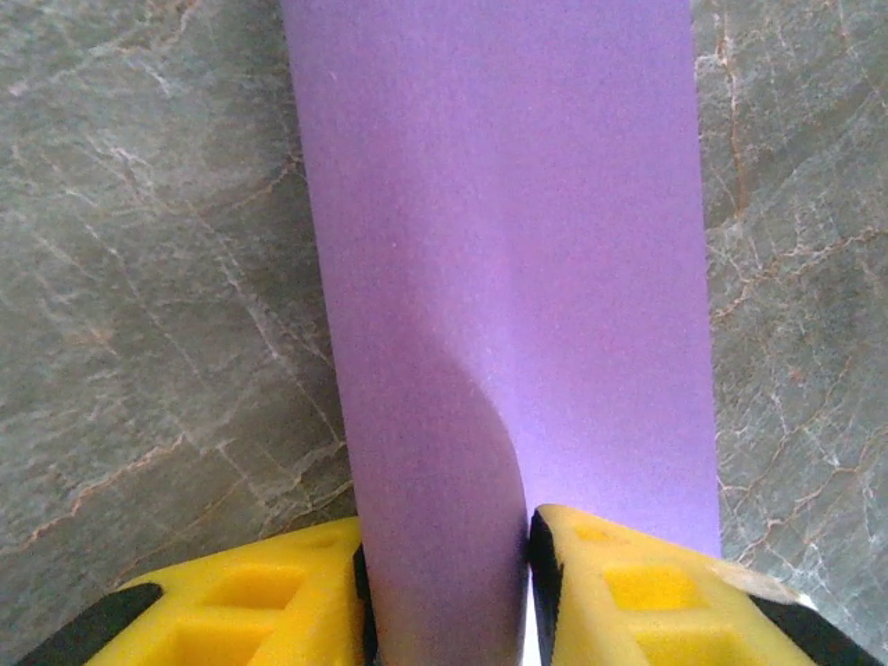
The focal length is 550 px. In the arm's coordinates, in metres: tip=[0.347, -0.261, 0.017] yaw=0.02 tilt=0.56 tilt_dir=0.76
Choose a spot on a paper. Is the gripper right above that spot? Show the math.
Paper: at (500, 250)
Spot straight below the gripper: (444, 536)
Offset right in the picture ≈ 0.011 m
Offset up in the picture ≈ 0.049 m
Picture right, in the arm's axes = (cos(yaw), sin(yaw)) = (cos(0.02), sin(0.02)) = (1.000, 0.020)
Picture up, in the arm's axes = (-sin(yaw), cos(yaw)) = (-0.020, 1.000)
Move = offset right * picture right + offset up * picture up = 0.011 * (1.000, 0.020) + 0.049 * (-0.020, 1.000) = (0.010, 0.049) m
Goal = tip + move = (0.347, -0.261) + (0.010, 0.049) = (0.357, -0.212) m
Length of the move = sqrt(0.010^2 + 0.049^2) = 0.050 m
Lined up (within 0.02 m)? 0.050 >= 0.02, so no
